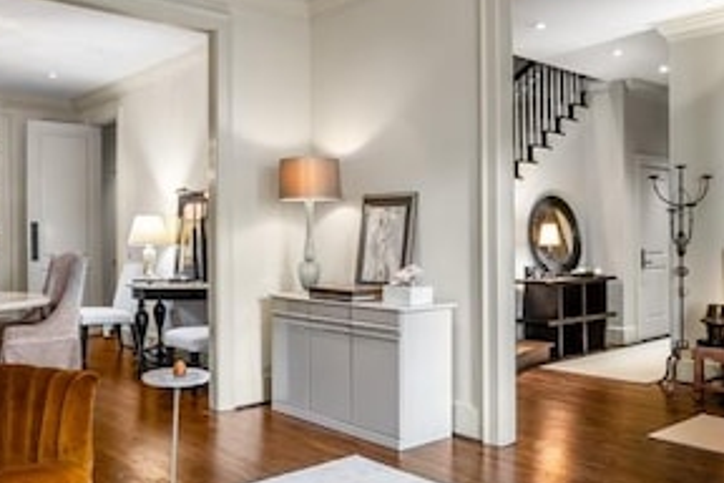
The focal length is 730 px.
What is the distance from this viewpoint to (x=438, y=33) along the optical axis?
4528 mm

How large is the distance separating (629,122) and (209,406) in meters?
5.78

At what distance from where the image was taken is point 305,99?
555cm

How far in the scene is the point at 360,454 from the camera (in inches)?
161

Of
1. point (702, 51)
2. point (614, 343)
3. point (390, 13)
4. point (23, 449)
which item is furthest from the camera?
point (614, 343)

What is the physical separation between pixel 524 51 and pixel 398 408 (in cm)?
415

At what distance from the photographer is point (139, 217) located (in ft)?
25.5

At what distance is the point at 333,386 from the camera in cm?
468

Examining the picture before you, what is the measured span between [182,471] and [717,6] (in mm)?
5027

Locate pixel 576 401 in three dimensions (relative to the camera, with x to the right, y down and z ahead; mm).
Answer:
(1621, 1191, 5348)

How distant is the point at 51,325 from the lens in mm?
5408

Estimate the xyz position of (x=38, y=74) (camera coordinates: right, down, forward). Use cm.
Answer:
(-344, -181, 822)

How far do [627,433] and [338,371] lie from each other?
1.84m

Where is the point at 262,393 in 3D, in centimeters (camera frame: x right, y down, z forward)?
(-69, 109, 534)

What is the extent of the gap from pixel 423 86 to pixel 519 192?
3647 mm

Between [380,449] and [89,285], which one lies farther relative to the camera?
[89,285]

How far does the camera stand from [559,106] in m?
8.22

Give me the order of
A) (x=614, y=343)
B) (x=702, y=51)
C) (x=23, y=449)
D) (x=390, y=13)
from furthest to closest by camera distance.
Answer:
(x=614, y=343), (x=702, y=51), (x=390, y=13), (x=23, y=449)

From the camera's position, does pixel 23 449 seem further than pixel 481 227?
No

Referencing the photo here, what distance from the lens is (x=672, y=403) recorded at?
5.21 m

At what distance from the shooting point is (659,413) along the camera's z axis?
4922 mm

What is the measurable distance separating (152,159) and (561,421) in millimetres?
5293

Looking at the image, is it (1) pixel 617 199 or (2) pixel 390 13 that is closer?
(2) pixel 390 13
